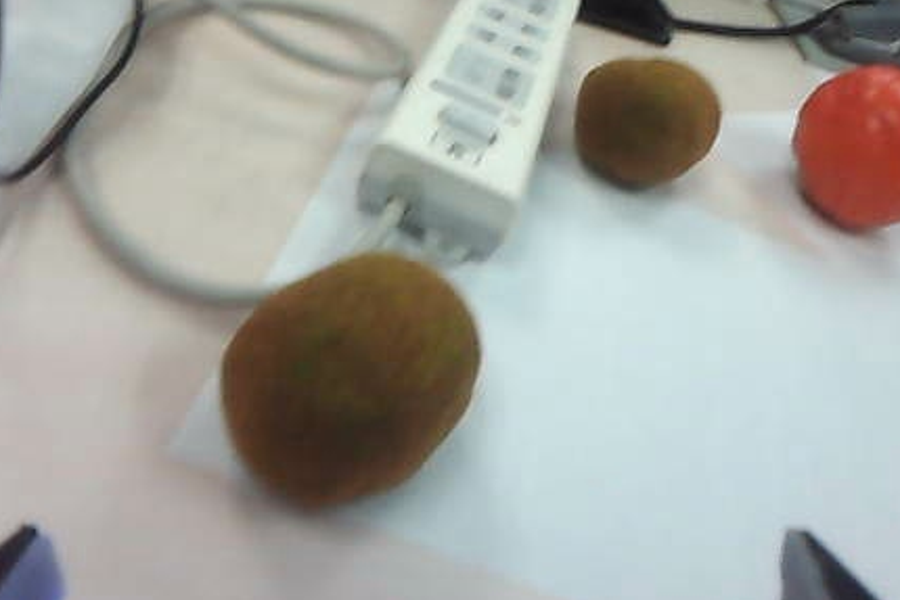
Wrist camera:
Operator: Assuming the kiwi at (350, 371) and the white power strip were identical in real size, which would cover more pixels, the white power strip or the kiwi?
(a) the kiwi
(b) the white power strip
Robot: a
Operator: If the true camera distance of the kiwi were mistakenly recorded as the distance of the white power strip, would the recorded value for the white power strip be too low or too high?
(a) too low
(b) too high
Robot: a
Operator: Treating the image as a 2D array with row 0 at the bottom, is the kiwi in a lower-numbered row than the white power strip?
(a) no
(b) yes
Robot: b
